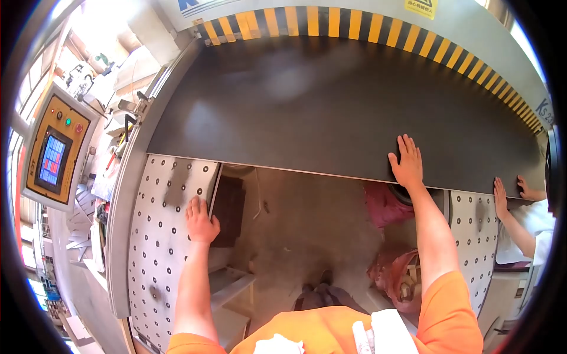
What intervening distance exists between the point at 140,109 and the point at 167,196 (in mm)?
404

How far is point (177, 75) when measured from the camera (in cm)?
74.3

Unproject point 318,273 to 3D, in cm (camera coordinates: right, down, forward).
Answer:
(27.1, 80.4, 125.0)

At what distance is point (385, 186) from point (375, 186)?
0.126 m

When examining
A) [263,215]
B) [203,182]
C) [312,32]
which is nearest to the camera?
[203,182]

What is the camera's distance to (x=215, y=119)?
621 millimetres

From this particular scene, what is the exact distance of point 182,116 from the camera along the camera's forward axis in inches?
26.07

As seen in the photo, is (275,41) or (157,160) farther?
(275,41)

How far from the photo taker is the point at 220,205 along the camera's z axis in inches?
58.66

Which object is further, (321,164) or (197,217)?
(321,164)

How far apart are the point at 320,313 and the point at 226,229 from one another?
4.364 ft

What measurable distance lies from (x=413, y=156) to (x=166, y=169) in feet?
2.821

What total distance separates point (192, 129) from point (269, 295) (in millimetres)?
1359

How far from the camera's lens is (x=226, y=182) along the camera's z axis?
1.551 m

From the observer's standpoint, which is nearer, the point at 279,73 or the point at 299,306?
the point at 299,306

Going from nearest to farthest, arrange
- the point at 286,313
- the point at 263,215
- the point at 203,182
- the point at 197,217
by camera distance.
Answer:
the point at 286,313 → the point at 197,217 → the point at 203,182 → the point at 263,215

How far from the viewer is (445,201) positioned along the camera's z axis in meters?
0.456

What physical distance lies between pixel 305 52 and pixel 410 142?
0.644 metres

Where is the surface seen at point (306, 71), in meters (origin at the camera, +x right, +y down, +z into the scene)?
(0.102, -0.470, 0.754)

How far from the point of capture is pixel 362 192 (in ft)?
4.229

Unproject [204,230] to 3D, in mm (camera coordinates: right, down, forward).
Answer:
(-232, 168, 466)

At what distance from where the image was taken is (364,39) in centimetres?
67.0

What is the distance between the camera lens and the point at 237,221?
1.481 m
